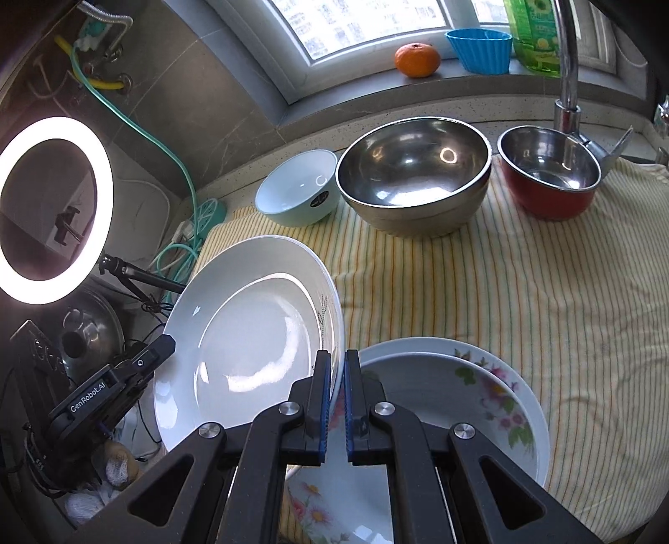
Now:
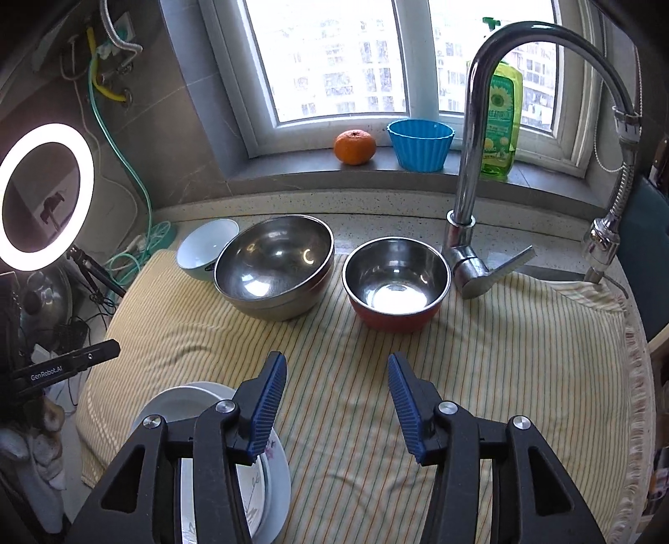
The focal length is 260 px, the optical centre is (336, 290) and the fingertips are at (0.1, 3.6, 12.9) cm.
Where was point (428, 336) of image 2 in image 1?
[587, 220]
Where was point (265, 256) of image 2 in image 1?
[392, 167]
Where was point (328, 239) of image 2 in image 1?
[468, 131]
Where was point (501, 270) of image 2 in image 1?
[616, 151]
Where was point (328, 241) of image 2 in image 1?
[468, 134]
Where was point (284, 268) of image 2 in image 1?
[428, 173]
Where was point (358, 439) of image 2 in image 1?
[579, 345]
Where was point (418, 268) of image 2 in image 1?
[558, 156]
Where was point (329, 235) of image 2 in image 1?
[467, 127]
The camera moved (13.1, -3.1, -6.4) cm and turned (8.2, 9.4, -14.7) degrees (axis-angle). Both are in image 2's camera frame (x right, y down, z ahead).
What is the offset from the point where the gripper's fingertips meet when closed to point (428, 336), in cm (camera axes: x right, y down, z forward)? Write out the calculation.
Same point in image 1: (587, 220)
Lens distortion: too large to triangulate
Estimated depth ≈ 26.5 cm
Right of the camera ≈ 10.0 cm
Down from the camera ≈ 5.0 cm
Offset = (right, down, depth) - fingertips = (10.0, 5.0, 26.5) - (0.1, 3.6, 12.9) = (9.9, 1.4, 13.6) cm
Between the fingers? no
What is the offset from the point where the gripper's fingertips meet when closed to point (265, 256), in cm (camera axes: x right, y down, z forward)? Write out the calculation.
Same point in image 1: (392, 167)
Lens distortion: too large to triangulate
Estimated depth ≈ 33.2 cm
Right of the camera ≈ -9.4 cm
Down from the camera ≈ -4.6 cm
Offset = (right, down, depth) - fingertips = (-9.4, -4.6, 33.2) - (0.1, 3.6, 12.9) = (-9.5, -8.2, 20.3) cm
Between the fingers? no
